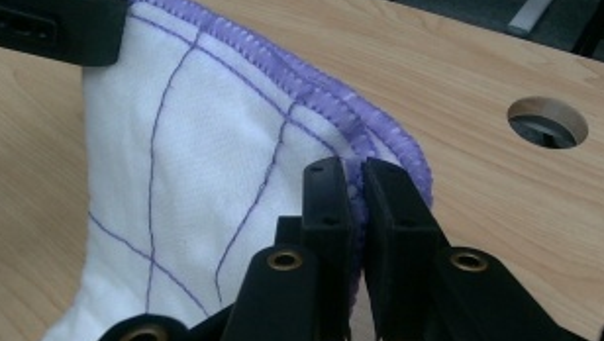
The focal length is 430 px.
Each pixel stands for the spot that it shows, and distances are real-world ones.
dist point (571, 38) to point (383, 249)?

About 1558 millimeters.

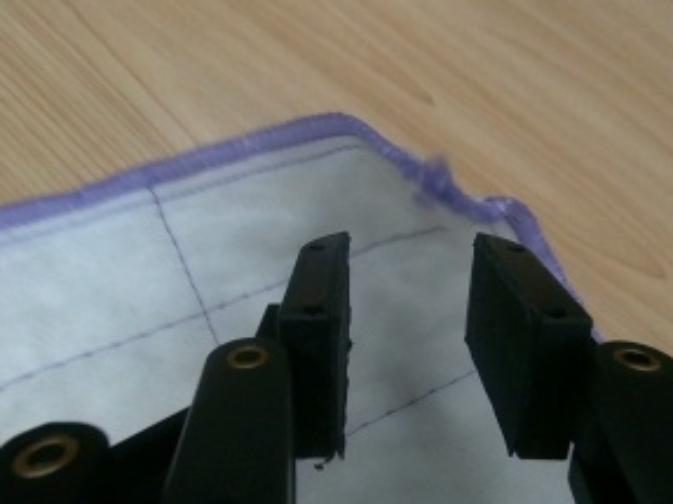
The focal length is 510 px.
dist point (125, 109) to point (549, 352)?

About 147 millimeters.

